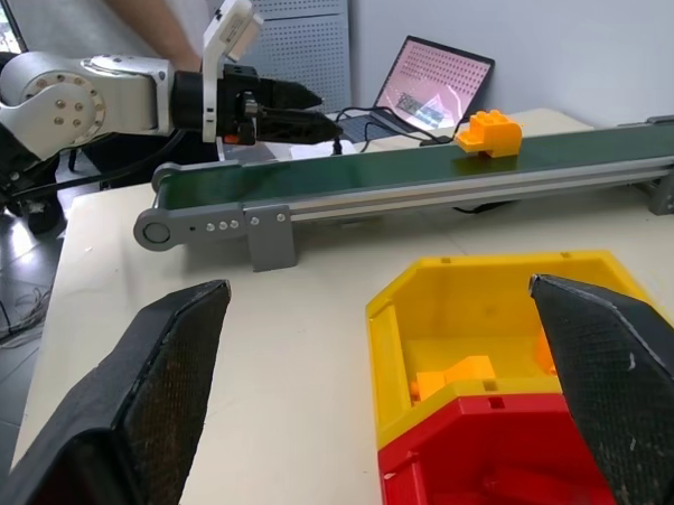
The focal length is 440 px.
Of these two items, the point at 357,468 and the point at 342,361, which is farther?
the point at 342,361

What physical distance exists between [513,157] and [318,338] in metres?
0.29

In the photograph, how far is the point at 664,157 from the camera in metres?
0.47

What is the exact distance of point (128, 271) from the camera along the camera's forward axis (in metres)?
0.45

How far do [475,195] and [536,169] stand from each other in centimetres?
7.2

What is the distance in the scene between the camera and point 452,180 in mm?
428

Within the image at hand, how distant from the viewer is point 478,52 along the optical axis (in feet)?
3.33

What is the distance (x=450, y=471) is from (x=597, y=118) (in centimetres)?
73.0

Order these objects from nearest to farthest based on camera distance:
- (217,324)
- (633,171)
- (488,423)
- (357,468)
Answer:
(217,324) → (488,423) → (357,468) → (633,171)

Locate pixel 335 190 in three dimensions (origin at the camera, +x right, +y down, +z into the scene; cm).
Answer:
(-0.2, -5.8, 41.6)

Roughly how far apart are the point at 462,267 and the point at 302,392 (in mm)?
147

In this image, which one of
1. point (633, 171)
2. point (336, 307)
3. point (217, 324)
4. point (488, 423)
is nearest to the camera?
point (217, 324)

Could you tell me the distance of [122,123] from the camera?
35.4 cm

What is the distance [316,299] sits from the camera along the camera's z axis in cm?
40.1

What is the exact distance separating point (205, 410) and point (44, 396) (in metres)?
0.33

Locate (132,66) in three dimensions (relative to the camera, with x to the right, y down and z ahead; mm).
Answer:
(-164, -149, 350)

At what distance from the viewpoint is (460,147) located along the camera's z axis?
0.50 m

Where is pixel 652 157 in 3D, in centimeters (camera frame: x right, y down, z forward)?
(33.7, -10.2, 46.6)

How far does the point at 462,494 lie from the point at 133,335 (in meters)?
0.24

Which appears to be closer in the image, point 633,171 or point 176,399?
point 176,399

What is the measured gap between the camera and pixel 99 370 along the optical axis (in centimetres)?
6.5

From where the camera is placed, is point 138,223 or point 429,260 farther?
point 138,223

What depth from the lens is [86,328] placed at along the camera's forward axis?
0.39m
